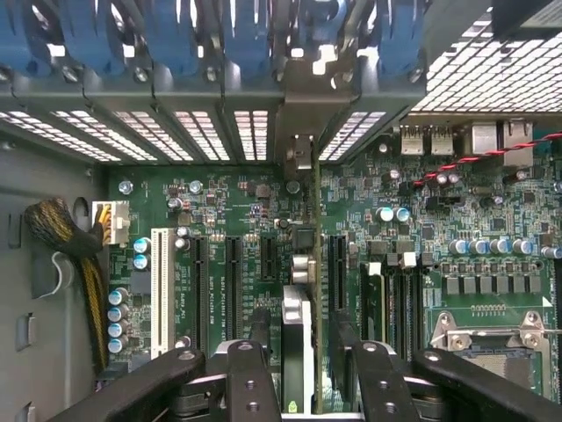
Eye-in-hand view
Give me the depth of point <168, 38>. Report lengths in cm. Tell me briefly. The distance from the camera to point <168, 38> is 8.8 cm.
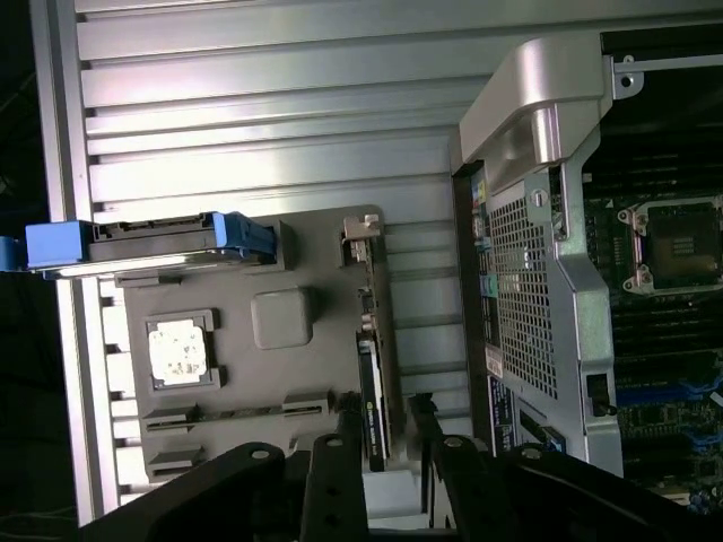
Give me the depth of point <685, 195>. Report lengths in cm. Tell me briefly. The distance from the camera to point <685, 195> is 35.4 cm.
